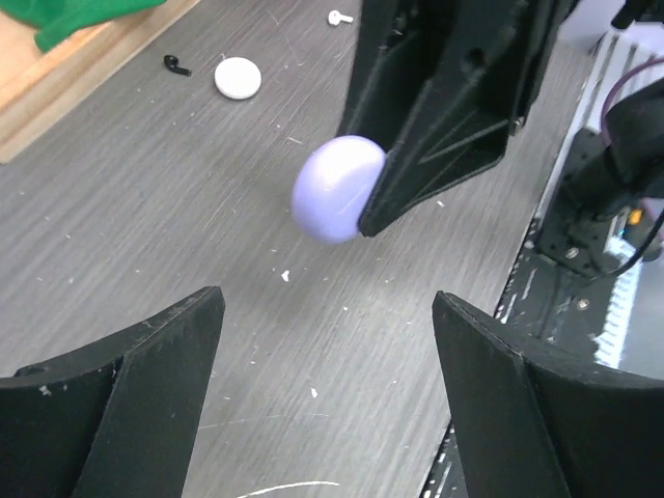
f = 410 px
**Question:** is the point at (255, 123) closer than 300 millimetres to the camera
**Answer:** No.

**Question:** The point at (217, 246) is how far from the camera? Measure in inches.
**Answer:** 15 inches.

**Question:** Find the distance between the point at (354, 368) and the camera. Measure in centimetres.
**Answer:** 36 centimetres.

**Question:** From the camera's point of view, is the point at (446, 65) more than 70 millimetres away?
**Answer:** Yes.

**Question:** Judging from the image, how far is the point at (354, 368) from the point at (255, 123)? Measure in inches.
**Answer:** 11 inches.

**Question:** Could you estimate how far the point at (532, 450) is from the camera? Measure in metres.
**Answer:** 0.08 metres.

